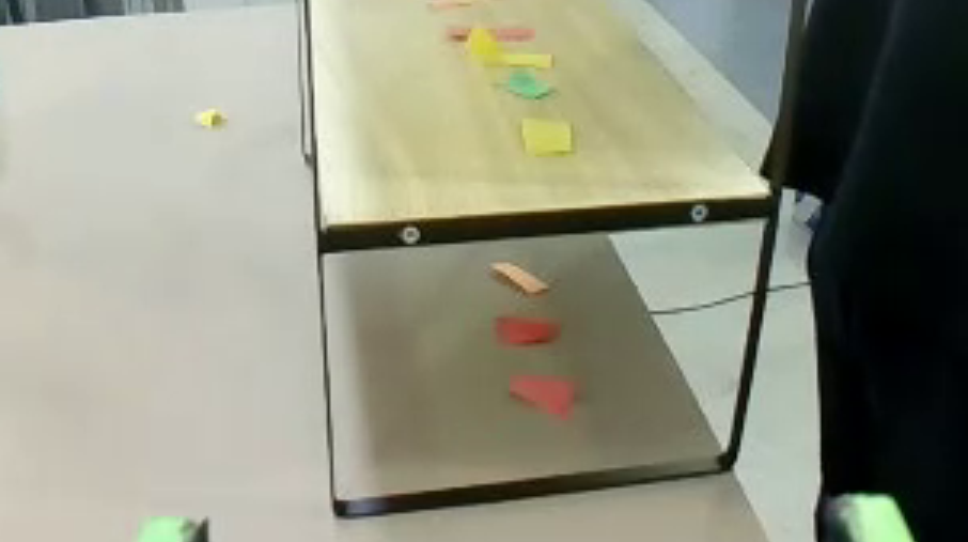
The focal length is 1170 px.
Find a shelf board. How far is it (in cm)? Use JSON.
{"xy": [418, 126], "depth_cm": 57.5}
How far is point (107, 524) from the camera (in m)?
0.547
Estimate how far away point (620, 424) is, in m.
0.587
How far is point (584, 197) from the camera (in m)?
0.507
